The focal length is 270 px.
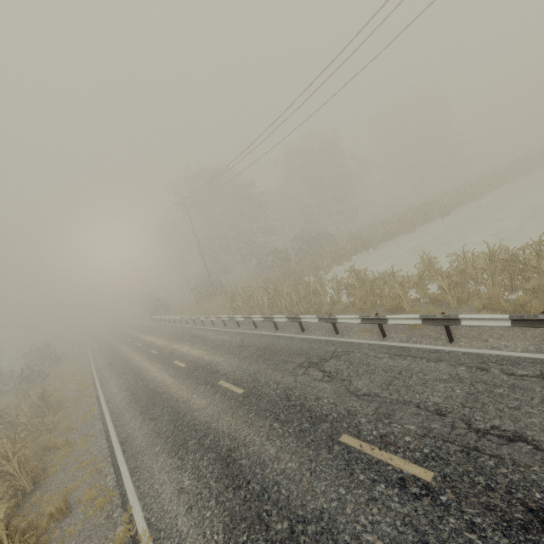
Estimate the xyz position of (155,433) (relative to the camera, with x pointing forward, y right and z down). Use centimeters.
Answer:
(868, -370, 517)

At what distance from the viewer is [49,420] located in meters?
14.3

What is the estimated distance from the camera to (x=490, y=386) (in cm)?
532

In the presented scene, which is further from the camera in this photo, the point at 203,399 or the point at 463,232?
the point at 463,232

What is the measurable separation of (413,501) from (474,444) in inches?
54.0

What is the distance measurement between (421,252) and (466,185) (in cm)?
1433

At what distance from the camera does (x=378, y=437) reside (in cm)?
518

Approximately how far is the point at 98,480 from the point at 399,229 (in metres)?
26.5

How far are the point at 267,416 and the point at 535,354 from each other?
621 cm

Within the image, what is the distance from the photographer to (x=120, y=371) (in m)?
18.0

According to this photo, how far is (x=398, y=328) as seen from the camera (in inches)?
365

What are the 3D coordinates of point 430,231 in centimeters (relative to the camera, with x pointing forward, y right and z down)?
(2350, 1370, -349)

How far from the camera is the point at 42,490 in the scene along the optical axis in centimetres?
864

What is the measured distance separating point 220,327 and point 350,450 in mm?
14686

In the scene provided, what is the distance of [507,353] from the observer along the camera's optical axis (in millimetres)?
6055

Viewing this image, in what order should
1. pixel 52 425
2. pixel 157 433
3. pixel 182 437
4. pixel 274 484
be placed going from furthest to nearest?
pixel 52 425, pixel 157 433, pixel 182 437, pixel 274 484

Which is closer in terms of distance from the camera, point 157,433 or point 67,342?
point 157,433

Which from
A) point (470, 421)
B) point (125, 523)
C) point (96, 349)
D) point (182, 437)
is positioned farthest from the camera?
point (96, 349)

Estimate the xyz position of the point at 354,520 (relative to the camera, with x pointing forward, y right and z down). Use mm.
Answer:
(4016, 1224, 3671)

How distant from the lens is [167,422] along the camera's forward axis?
9.02 m

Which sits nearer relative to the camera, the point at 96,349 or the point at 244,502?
the point at 244,502

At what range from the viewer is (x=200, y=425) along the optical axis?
805 cm
